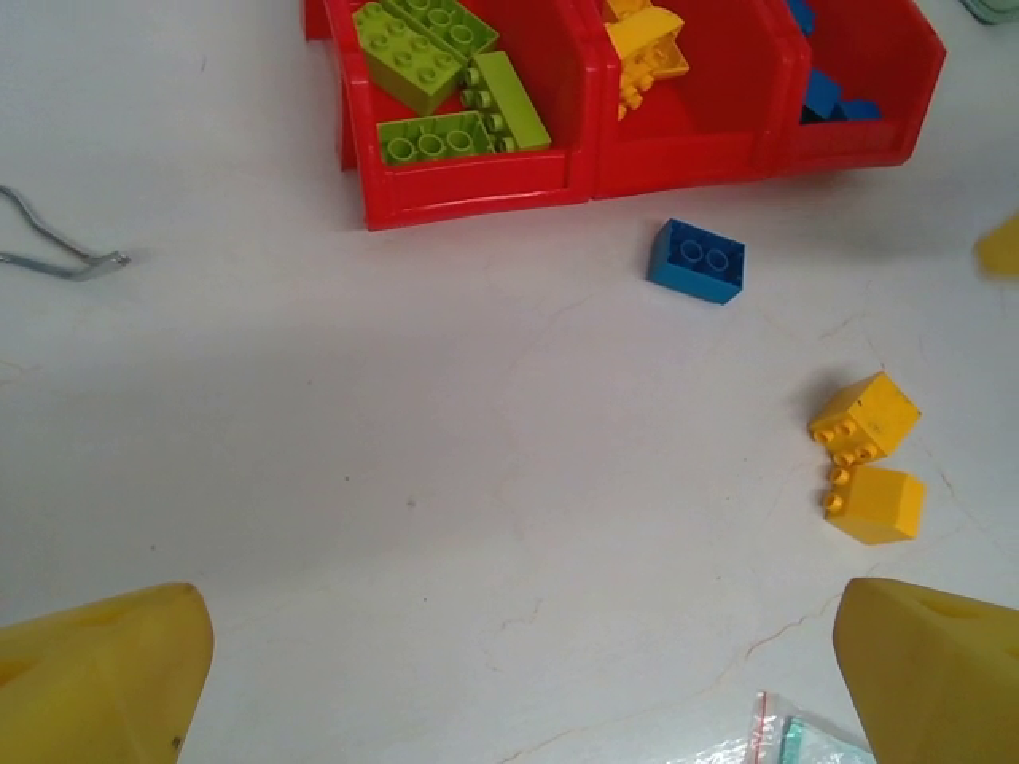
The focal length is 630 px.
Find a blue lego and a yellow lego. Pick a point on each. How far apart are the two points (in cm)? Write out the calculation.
Blue lego: at (698, 263), depth: about 35.2 cm
Yellow lego: at (868, 417), depth: about 32.8 cm
Difference in the image plane: about 11.9 cm
Depth difference = 35.2 - 32.8 = 2.4 cm
Straight-line distance = sqrt(difference in the image plane^2 + depth difference^2) = sqrt(11.9^2 + 2.4^2) = 12.1 cm
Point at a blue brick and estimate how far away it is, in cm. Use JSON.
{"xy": [822, 88], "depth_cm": 40.4}
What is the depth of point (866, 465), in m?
0.333
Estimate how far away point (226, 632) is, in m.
0.246
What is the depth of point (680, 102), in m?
0.406
